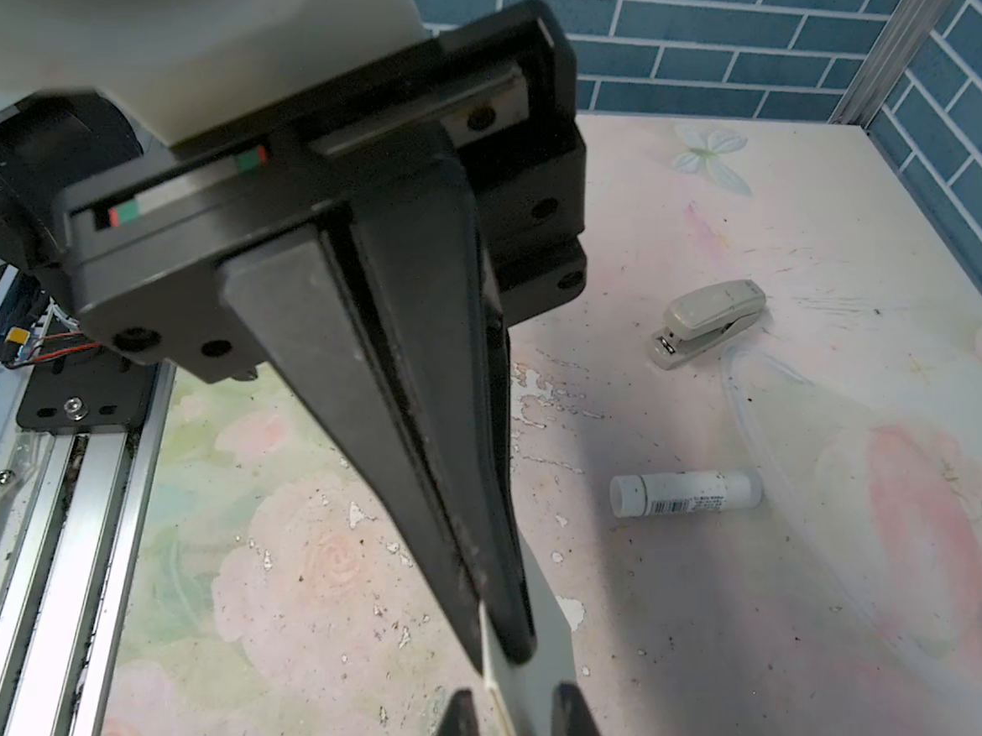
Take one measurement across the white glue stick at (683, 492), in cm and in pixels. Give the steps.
True span ≈ 10.6 cm
Edges: (609, 497), (763, 488)
Span in pixels = sqrt((763 - 609)^2 + (497 - 488)^2) = 154 px
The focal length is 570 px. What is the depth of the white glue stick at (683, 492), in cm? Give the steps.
Distance = focal length * true span / span in pixels = 570 * 10.6 / 154 = 39.2 cm
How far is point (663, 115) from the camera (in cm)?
70.1
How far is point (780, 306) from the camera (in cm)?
50.3
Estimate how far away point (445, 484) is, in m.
0.096
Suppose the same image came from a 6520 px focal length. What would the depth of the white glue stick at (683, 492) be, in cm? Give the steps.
Distance = focal length * true span / span in pixels = 6520 * 10.6 / 154 = 448.8 cm
